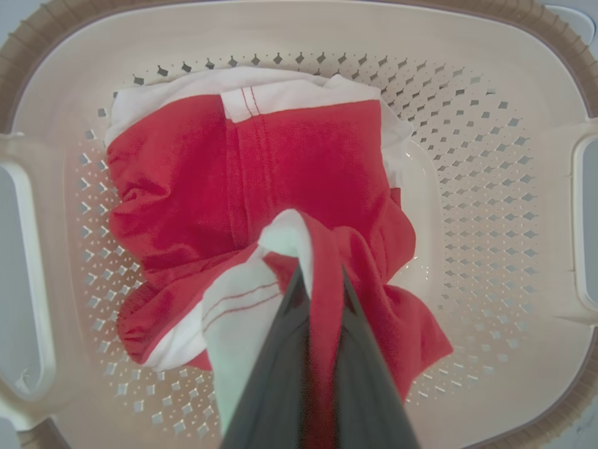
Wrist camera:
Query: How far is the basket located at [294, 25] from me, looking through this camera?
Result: 14.7 centimeters.
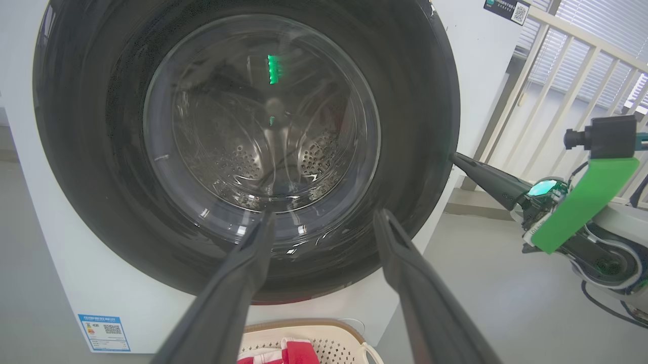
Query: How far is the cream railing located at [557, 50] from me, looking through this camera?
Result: 114.0 centimeters.
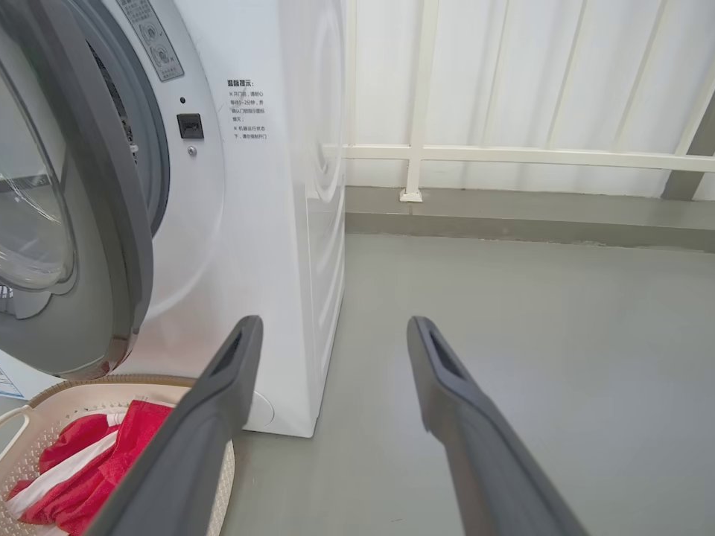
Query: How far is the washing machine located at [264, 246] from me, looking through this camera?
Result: 36.1 centimeters.
